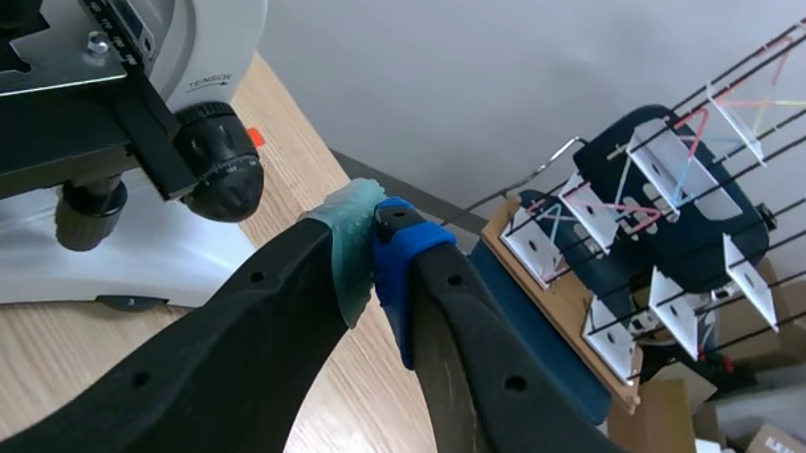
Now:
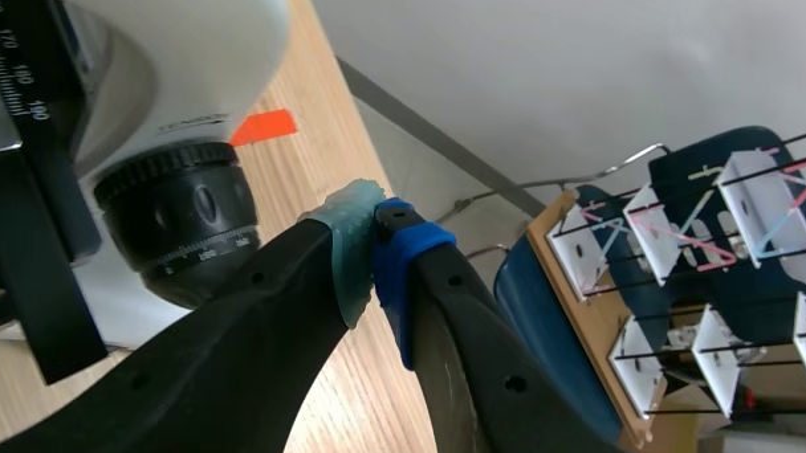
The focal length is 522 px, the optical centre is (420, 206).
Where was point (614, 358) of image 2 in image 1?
[587, 334]
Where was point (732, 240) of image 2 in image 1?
[657, 203]
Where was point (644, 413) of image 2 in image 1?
[628, 380]
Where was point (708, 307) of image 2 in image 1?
[655, 269]
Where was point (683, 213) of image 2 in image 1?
[611, 192]
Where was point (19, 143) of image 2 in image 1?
[125, 74]
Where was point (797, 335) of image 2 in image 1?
[728, 267]
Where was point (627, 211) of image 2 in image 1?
[562, 195]
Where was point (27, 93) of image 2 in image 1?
[122, 49]
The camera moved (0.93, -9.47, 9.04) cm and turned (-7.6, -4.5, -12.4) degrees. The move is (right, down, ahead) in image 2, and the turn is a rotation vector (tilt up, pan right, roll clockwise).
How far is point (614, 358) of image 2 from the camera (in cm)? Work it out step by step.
In image 1: (587, 334)
Lens distortion: small
Corrected for the turn = (587, 334) rotated by (7.6, 4.5, 12.4) degrees = (603, 302)
Parallax in y = 302 − 358 = -56 px
Pixels from centre = 302 − 206 = 96 px
Depth = (focal length × move down − pixels from centre × move ahead) / parallax = (522 × (-9.47) − 96 × 9.04) / (-56) = (-4943.34 − 867.84) / (-56) = -5811.18 / (-56) = 103.8 cm
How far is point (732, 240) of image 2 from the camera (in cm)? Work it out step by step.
In image 1: (657, 203)
Lens distortion: small
Corrected for the turn = (657, 203) rotated by (7.6, 4.5, 12.4) degrees = (711, 190)
Parallax in y = 190 − 240 = -50 px
Pixels from centre = 190 − 206 = -16 px
Depth = (focal length × move down − pixels from centre × move ahead) / parallax = (522 × (-9.47) − (-16) × 9.04) / (-50) = (-4943.34 − (-144.64)) / (-50) = -4798.7 / (-50) = 96.0 cm
